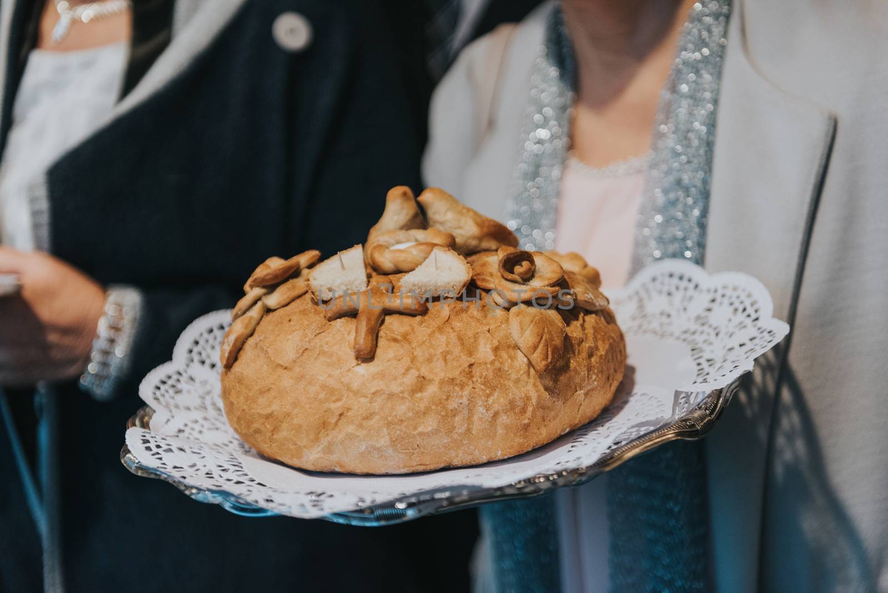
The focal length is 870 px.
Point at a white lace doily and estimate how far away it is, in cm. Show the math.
Location: (650, 398)
Edges: (140, 464), (783, 336)
Apparent size = sqrt((783 - 140)^2 + (464 - 336)^2) = 656 px
Real size: about 39.5 cm
Distance = focal length * real size / apparent size = 870 * 39.5 / 656 = 52.4 cm
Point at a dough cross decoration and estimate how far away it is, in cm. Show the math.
Location: (372, 311)
Edges: (328, 320), (413, 295)
Apparent size = sqrt((413 - 328)^2 + (320 - 295)^2) = 89 px
Real size: about 4.9 cm
Distance = focal length * real size / apparent size = 870 * 4.9 / 89 = 47.9 cm
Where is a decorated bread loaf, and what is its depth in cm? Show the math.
Location: (419, 346)
Edges: (224, 367), (615, 325)
Apparent size = sqrt((615 - 224)^2 + (367 - 325)^2) = 393 px
Real size: about 21.9 cm
Distance = focal length * real size / apparent size = 870 * 21.9 / 393 = 48.5 cm
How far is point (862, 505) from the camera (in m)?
0.589
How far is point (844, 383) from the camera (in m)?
0.584
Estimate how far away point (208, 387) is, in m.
0.579
